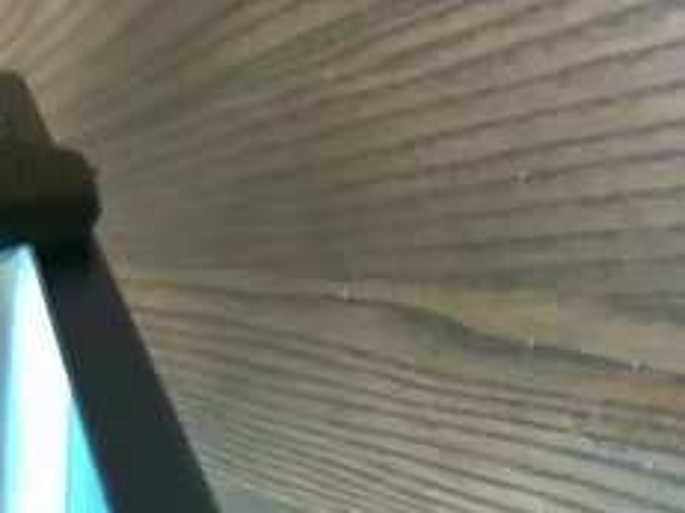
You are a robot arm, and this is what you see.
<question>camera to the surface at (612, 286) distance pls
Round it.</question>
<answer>Roughly 0.22 metres from the viewpoint.</answer>
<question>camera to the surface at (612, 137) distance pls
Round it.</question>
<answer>Roughly 0.22 metres from the viewpoint.</answer>
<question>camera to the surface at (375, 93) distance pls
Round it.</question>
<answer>Roughly 0.26 metres from the viewpoint.</answer>
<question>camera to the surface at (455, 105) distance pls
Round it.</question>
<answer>Roughly 0.24 metres from the viewpoint.</answer>
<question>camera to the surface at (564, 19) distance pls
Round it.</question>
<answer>Roughly 0.22 metres from the viewpoint.</answer>
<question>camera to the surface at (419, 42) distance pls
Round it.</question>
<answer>Roughly 0.25 metres from the viewpoint.</answer>
